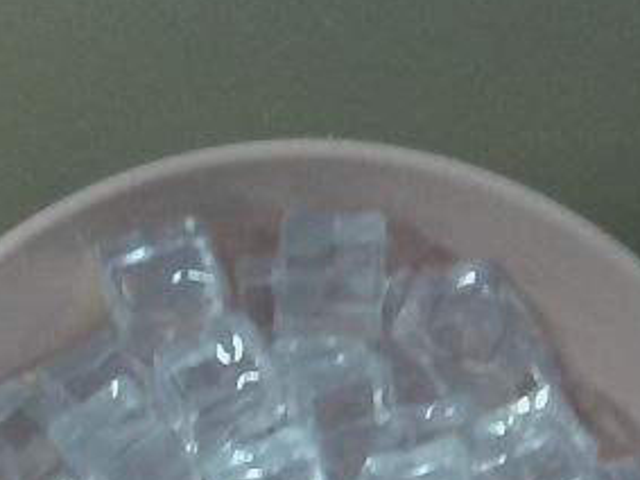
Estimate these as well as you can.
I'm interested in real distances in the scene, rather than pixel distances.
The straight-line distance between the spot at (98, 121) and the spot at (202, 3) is 2 in.
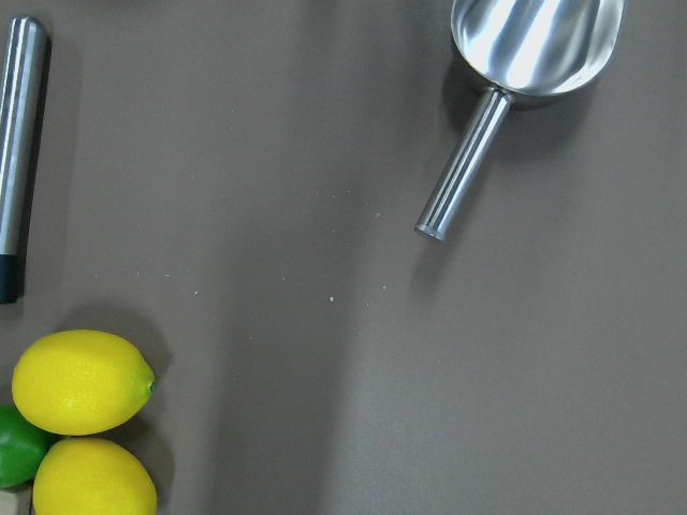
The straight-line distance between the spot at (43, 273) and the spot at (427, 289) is 11 in.
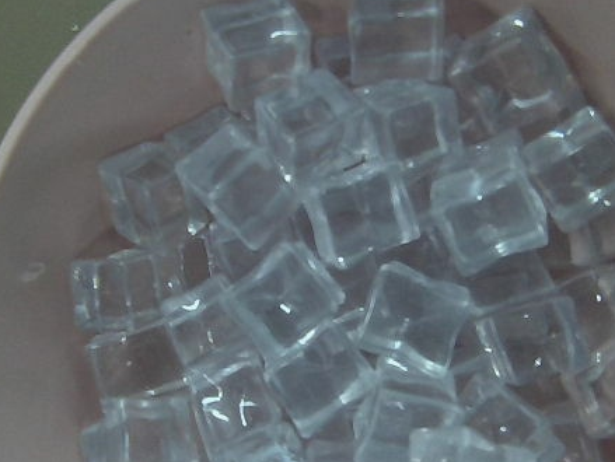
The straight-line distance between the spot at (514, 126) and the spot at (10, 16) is 8 in.
